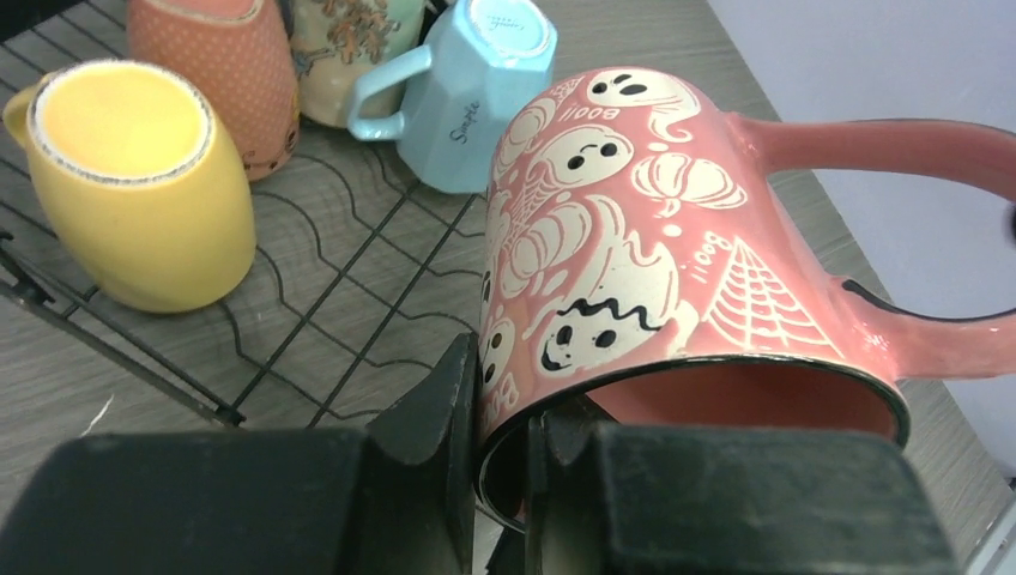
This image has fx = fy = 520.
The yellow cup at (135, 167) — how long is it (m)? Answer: About 0.12 metres.
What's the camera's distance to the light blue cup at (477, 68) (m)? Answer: About 0.27 metres.
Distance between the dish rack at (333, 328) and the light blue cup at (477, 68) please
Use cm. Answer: About 16 centimetres.
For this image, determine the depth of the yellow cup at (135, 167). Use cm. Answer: About 18 centimetres.
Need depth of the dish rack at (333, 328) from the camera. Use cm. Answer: About 30 centimetres.
